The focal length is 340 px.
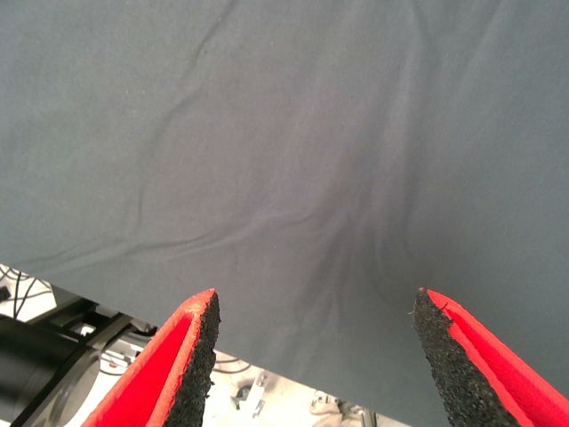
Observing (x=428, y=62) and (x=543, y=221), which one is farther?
(x=543, y=221)

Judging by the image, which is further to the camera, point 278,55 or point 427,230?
point 427,230

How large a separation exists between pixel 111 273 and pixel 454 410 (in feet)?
0.872

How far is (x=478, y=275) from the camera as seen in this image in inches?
10.30

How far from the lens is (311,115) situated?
0.760 feet

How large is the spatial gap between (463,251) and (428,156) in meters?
0.079

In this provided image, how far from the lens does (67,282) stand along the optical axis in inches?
10.89

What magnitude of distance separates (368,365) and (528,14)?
0.903 feet

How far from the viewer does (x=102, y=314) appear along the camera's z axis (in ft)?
2.543

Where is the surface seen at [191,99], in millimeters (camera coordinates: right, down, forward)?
(-64, -82, 231)

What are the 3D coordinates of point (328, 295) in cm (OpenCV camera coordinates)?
(3.3, 6.0, 27.1)

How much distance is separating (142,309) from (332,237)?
167 millimetres

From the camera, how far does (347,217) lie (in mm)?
252

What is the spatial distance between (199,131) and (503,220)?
22.8 cm

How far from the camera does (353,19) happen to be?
8.39 inches

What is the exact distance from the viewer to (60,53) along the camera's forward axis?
22.6cm

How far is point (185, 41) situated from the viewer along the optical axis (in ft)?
0.721

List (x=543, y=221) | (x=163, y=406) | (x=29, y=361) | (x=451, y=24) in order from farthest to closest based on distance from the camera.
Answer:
1. (x=29, y=361)
2. (x=543, y=221)
3. (x=451, y=24)
4. (x=163, y=406)

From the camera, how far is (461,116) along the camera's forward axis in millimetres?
230

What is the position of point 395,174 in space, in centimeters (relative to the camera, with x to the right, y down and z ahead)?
(7.7, -3.2, 24.2)

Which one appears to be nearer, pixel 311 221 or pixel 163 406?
pixel 163 406

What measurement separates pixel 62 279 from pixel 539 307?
38.3cm

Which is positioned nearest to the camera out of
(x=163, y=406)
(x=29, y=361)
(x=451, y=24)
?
(x=163, y=406)
